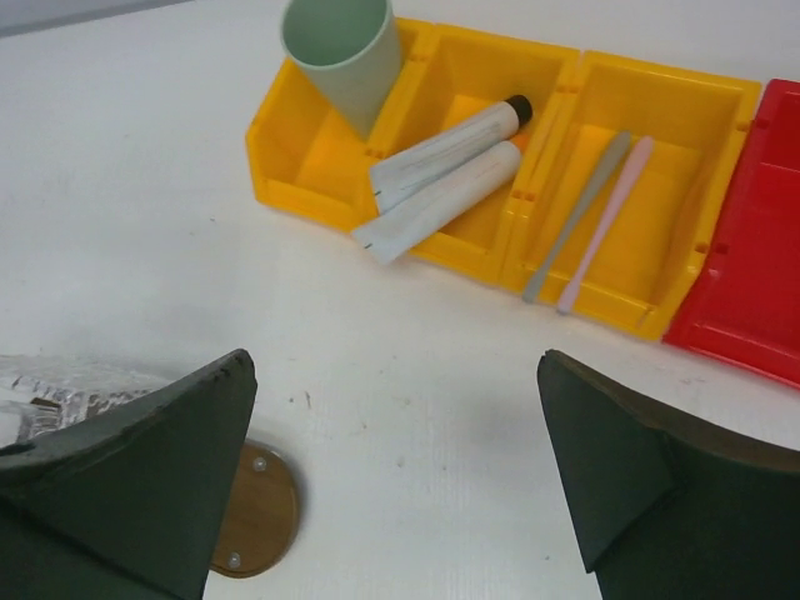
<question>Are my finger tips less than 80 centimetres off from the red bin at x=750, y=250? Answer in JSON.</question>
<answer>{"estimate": true}</answer>
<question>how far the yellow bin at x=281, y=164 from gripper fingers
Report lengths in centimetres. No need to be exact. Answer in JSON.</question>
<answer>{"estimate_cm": 35}</answer>
